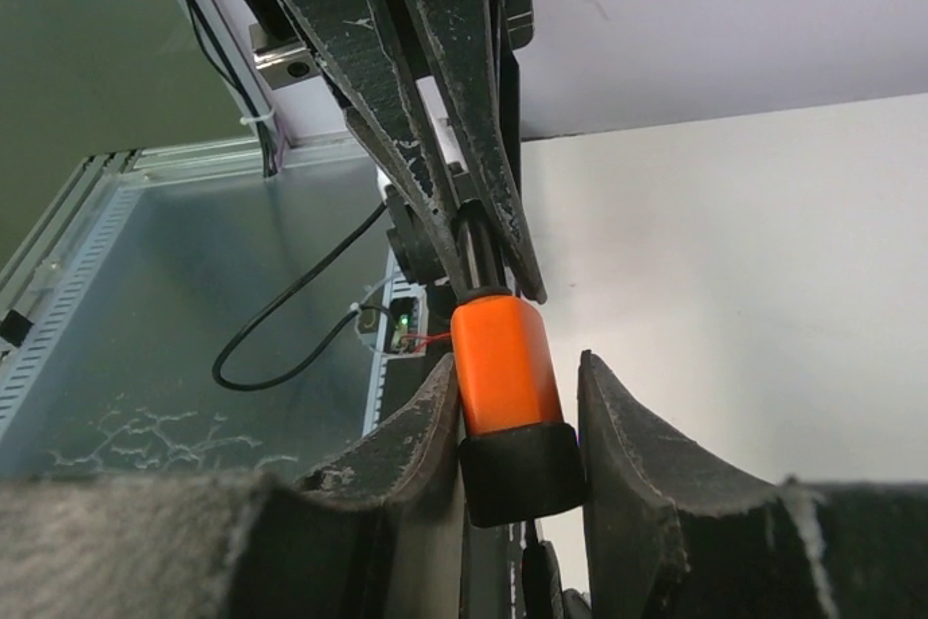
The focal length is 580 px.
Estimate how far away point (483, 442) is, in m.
0.104
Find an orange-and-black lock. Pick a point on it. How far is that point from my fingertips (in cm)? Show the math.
Where the fingertips would meet: at (528, 362), depth ≈ 14.9 cm
Orange-and-black lock: at (519, 456), depth ≈ 10.2 cm
Ahead = object depth - fingertip depth = 10.2 - 14.9 = -4.7 cm
Right of the fingertips ≈ -0.1 cm
Down from the fingertips ≈ 1.1 cm
Total distance = √(ahead² + right² + down²) = √((-4.7)² + (-0.1)² + 1.1²) = 4.8 cm
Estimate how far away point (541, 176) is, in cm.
65.1
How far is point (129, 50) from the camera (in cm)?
110.7
